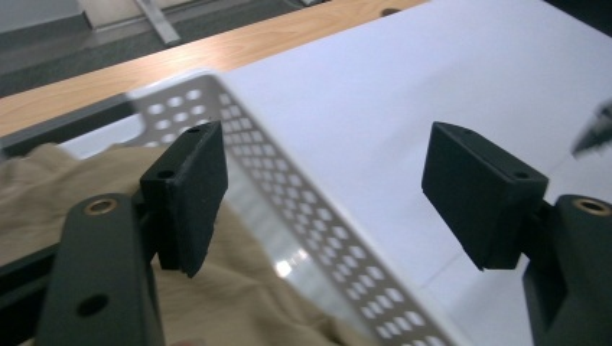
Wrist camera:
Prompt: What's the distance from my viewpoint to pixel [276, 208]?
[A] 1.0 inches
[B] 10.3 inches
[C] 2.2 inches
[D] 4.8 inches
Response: B

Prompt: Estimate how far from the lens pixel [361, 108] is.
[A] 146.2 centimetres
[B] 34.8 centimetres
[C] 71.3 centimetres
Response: B

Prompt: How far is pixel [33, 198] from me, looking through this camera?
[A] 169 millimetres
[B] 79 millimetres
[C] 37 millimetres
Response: A

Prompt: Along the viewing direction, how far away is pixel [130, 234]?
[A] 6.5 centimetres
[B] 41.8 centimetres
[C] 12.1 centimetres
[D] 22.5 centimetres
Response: A

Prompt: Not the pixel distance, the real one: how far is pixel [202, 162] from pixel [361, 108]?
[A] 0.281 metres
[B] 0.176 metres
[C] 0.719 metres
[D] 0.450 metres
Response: A

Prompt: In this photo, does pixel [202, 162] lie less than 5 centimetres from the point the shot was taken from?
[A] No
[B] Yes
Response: A

